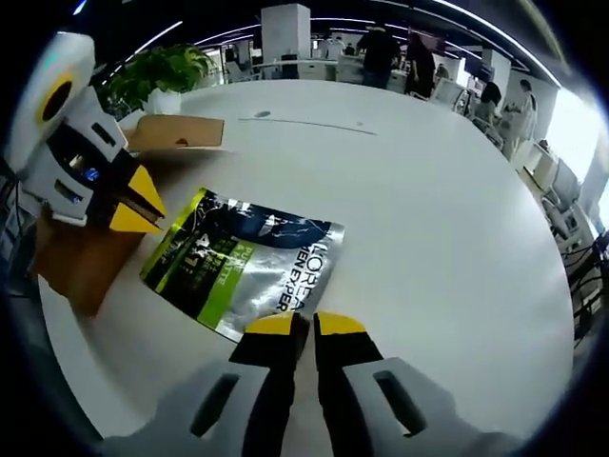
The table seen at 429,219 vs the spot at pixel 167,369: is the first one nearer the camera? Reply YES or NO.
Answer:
NO.
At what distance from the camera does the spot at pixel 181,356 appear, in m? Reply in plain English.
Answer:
In this image, the depth of the spot at pixel 181,356 is roughly 0.102 m.
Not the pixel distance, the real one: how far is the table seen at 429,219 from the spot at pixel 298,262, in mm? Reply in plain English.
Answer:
Between the table seen at 429,219 and the spot at pixel 298,262, the distance is 146 mm.
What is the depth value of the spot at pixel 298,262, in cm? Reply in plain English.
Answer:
The range from the camera to the spot at pixel 298,262 is 15.4 cm.
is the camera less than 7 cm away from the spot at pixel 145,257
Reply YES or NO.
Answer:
NO.
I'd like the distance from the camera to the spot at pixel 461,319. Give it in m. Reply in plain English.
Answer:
In camera coordinates, the spot at pixel 461,319 has a depth of 0.113 m.
